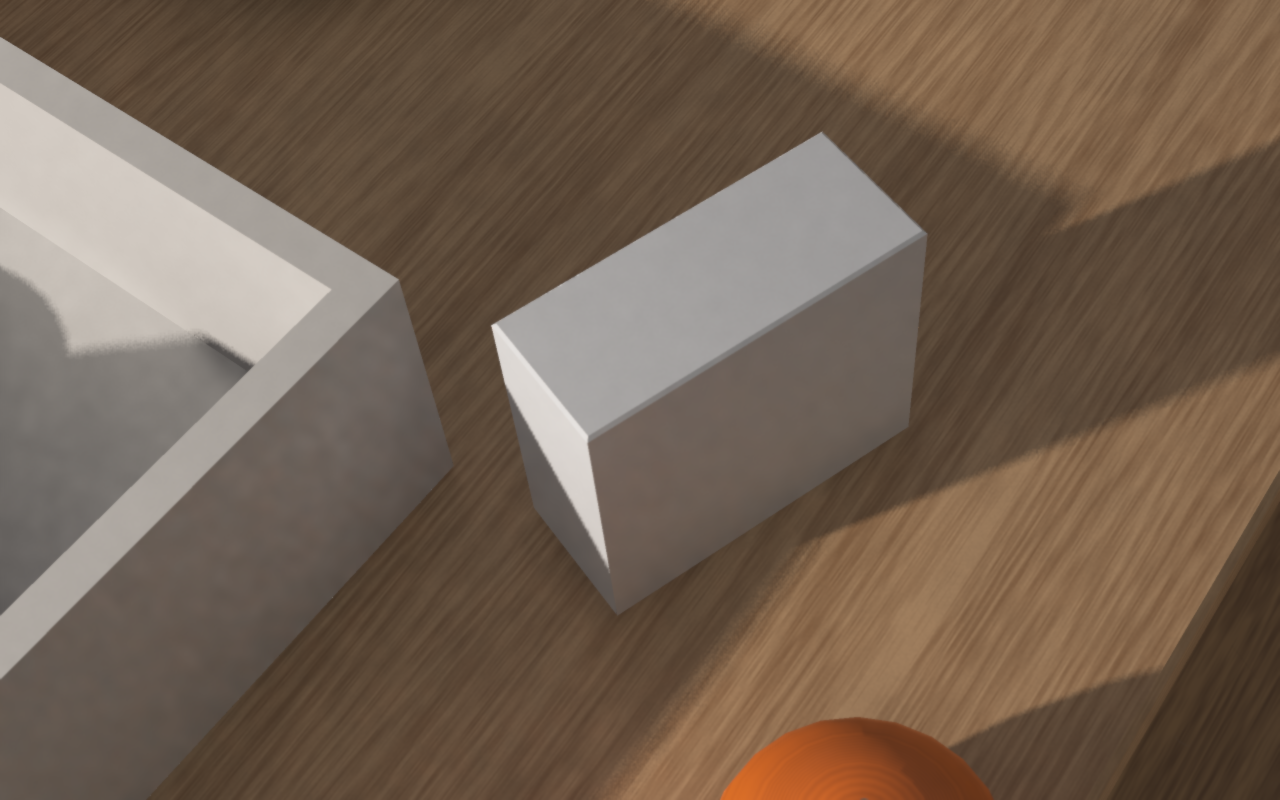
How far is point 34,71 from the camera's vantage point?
1.390 feet

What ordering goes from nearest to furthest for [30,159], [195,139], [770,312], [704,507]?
[770,312]
[704,507]
[30,159]
[195,139]

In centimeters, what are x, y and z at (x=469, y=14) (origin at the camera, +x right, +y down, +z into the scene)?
(-4.9, -11.1, 53.0)

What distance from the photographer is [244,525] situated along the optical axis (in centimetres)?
38.1

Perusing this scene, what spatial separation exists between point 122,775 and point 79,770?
16mm

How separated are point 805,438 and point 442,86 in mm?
168

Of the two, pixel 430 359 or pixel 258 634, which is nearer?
pixel 258 634

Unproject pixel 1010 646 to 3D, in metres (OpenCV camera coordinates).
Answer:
(0.083, 0.055, 0.410)

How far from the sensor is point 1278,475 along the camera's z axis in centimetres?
43.0

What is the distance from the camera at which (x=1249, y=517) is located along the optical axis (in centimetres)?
42.4

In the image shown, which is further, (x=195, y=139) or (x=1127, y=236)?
(x=195, y=139)

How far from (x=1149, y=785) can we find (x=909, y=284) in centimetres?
94.8

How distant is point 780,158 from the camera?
39.3 centimetres

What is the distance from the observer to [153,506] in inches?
14.04

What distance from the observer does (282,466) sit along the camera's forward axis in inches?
15.04

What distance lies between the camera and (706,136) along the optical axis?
1.636 ft

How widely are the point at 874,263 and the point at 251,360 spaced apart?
164 millimetres

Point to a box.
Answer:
[716,368]
